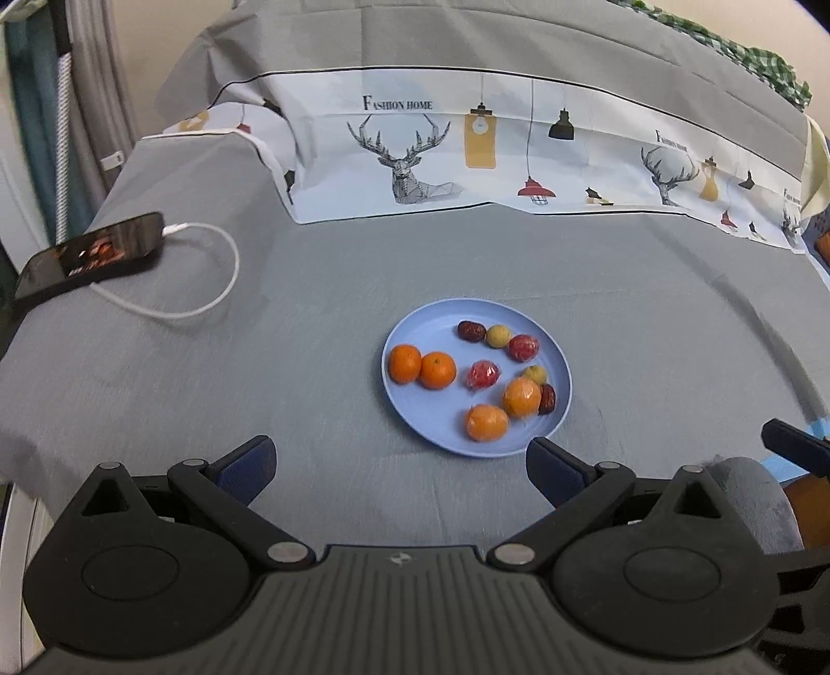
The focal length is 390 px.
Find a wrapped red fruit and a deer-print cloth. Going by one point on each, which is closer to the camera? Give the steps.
Wrapped red fruit: at (484, 374), depth ≈ 37.2 cm
Deer-print cloth: at (467, 151), depth ≈ 65.2 cm
Depths: 37.2 < 65.2
Closer: wrapped red fruit
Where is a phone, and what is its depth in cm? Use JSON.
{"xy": [88, 255], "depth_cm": 24.4}
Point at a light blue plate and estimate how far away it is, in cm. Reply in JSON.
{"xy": [431, 333], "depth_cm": 42.8}
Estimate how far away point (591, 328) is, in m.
0.453
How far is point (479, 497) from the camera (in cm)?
31.9
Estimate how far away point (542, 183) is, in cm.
67.0
